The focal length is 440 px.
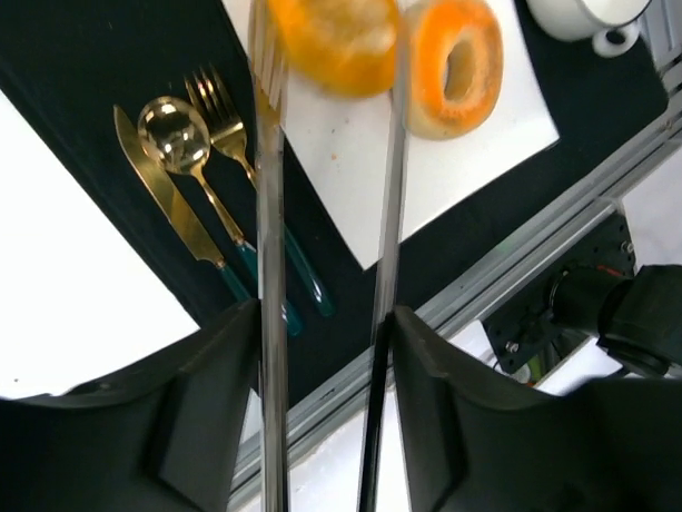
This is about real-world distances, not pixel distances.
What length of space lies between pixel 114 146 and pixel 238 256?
102 millimetres

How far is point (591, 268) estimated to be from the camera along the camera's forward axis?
0.430 meters

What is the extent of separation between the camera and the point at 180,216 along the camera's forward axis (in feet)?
0.932

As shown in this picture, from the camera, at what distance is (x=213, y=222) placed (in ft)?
0.961

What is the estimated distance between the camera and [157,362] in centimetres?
9.1

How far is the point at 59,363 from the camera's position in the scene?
27.7 centimetres

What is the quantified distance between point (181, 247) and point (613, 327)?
336 millimetres

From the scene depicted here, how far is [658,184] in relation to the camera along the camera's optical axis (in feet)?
1.510

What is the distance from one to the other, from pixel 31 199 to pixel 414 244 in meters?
0.261

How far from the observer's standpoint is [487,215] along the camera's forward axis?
0.376 meters

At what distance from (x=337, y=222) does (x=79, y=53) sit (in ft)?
0.608

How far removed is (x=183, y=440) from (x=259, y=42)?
25.1 centimetres

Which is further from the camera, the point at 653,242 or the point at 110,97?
the point at 653,242

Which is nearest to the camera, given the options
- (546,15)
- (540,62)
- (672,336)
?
(672,336)

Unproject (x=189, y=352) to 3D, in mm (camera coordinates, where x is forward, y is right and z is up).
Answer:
(97, -34, -21)

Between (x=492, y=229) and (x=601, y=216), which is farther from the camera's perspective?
(x=601, y=216)

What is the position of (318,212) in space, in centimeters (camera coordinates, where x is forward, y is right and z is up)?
(31.8, -1.6, 3.2)

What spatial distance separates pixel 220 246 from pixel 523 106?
26.6cm

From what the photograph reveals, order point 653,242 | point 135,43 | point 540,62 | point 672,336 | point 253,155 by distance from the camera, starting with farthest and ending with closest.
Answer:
point 653,242 → point 540,62 → point 672,336 → point 253,155 → point 135,43

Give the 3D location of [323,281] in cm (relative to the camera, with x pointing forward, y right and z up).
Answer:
(33.3, -1.3, -1.9)

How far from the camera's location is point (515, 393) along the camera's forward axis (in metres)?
0.072

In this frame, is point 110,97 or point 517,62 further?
point 517,62

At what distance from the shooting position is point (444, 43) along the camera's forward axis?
0.935ft
